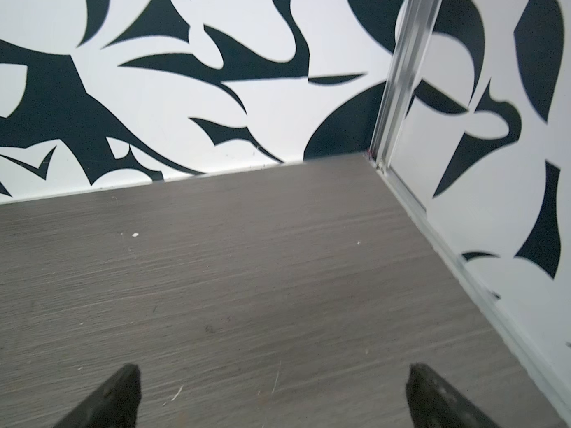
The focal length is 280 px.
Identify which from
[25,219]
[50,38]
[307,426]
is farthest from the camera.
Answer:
[25,219]

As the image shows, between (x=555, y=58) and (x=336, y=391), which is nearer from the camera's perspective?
(x=336, y=391)

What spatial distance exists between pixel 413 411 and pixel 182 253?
1.062ft

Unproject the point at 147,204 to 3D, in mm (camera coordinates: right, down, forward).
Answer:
(-215, -13, 421)

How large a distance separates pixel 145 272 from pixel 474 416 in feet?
1.152

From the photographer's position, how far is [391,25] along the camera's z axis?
0.436 metres

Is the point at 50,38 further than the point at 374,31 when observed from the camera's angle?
No

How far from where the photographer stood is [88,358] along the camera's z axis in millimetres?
268

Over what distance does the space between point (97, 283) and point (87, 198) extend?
169mm

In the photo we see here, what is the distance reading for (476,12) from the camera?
0.350 metres

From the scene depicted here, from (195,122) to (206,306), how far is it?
0.284 m

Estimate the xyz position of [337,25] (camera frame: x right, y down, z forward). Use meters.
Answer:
(0.075, -0.261, 0.418)

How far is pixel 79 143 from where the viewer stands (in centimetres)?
42.5

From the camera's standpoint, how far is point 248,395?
25.2cm

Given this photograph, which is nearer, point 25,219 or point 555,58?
point 555,58

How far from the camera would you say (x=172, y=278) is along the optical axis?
13.15 inches

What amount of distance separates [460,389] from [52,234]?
1.707 feet

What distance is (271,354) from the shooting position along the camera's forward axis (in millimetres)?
277

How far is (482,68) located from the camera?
1.154 ft

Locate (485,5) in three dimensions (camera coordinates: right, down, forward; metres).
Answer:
(0.233, -0.228, 0.338)

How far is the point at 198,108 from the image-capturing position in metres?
0.441

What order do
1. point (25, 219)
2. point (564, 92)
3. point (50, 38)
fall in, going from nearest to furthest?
1. point (564, 92)
2. point (50, 38)
3. point (25, 219)

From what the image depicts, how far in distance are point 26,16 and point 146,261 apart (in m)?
0.310
